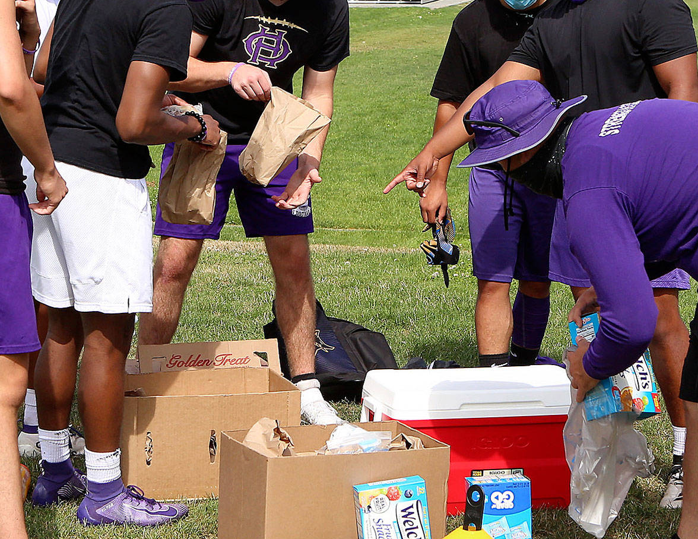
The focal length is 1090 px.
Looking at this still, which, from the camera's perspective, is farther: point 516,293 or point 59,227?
point 516,293

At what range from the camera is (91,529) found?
3.95m

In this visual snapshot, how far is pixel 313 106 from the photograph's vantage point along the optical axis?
485 cm

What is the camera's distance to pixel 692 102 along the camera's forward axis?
3613mm

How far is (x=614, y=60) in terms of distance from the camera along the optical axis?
13.7 feet

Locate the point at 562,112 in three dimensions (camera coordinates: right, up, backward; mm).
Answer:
(633, 465, -3203)

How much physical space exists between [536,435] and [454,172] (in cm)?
1002

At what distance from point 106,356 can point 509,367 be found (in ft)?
5.72

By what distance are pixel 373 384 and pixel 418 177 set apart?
0.98m

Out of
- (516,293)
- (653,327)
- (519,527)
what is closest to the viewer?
(653,327)

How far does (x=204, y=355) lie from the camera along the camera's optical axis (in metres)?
4.72

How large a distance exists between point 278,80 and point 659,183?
2550 millimetres

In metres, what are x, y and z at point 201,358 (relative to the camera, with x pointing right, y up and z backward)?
(-0.64, -0.39, -4.72)

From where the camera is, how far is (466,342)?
644 centimetres

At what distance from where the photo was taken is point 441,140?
15.8 ft

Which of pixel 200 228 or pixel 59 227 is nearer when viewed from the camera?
pixel 59 227

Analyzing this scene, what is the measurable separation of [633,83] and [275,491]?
6.77ft

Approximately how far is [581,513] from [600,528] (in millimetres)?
75

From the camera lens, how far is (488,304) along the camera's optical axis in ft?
16.7

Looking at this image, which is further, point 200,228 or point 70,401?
point 200,228

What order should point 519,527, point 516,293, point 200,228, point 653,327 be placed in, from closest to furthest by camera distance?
point 653,327 → point 519,527 → point 200,228 → point 516,293

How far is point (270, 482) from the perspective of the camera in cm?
354

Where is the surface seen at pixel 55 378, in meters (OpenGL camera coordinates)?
(-1.09, -0.40, -4.04)
